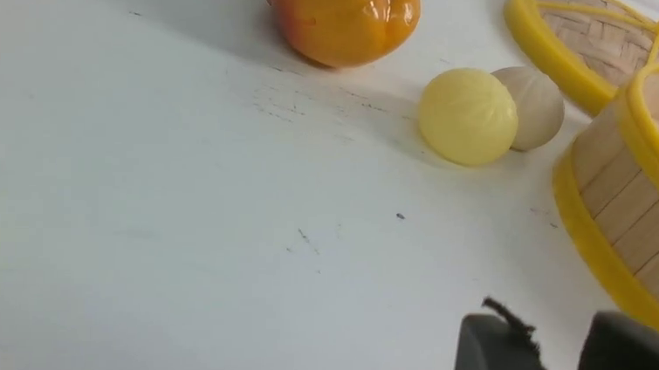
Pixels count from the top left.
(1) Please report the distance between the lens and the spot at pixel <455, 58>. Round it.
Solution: About 53 centimeters
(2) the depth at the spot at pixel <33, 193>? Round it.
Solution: About 27 centimeters
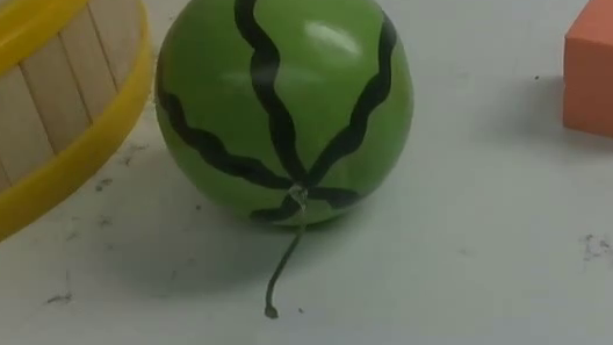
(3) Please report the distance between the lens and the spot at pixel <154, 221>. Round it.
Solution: About 35 centimeters
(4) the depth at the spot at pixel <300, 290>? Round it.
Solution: About 32 centimeters
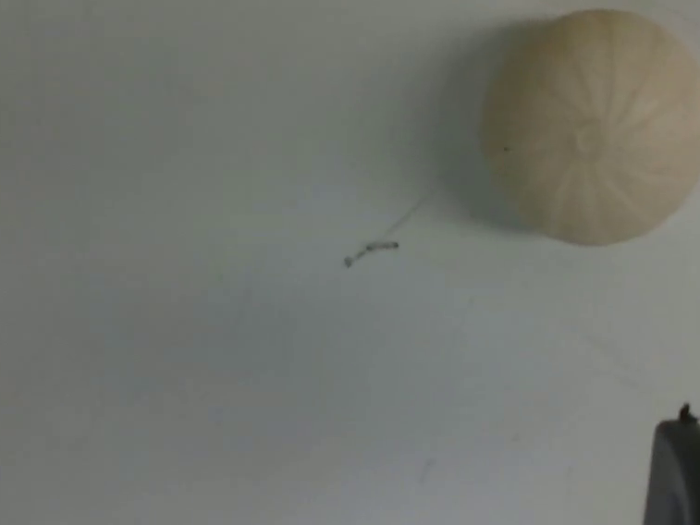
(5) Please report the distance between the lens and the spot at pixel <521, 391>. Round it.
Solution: About 24 centimeters
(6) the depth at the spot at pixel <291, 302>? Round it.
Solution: About 26 centimeters
